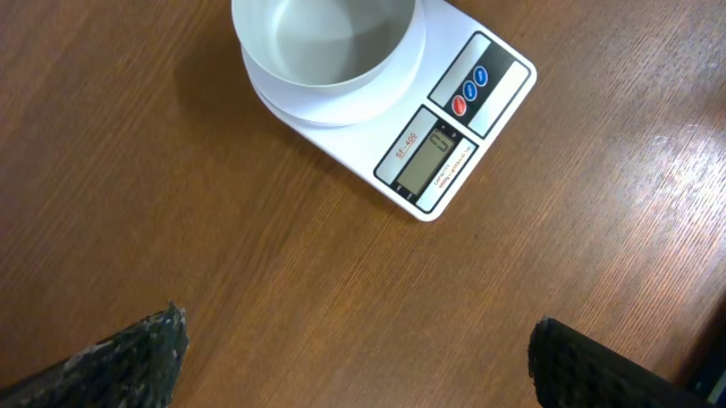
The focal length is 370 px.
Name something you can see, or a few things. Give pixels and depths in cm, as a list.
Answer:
- scale [455, 129]: 28.8 cm

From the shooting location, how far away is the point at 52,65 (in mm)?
340

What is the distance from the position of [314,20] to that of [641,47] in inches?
10.48

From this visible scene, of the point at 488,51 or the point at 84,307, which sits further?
the point at 84,307

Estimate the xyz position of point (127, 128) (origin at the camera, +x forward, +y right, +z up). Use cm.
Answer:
(32.9, -21.3, 6.9)

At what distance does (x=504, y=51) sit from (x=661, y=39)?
0.135m

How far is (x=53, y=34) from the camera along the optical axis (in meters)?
0.342

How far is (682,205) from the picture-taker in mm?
288

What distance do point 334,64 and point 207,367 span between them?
0.878ft

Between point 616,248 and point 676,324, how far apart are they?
7.2 centimetres

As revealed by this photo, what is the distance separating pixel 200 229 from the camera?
0.317m

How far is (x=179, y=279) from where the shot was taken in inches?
12.40

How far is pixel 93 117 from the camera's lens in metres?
0.333

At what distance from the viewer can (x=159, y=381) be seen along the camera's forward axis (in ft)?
0.274

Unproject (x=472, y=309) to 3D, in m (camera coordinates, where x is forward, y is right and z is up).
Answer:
(0.295, 0.087, -0.084)

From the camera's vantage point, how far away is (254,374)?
0.304 metres

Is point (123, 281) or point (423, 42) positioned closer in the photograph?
point (423, 42)

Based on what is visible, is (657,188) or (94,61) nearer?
(657,188)
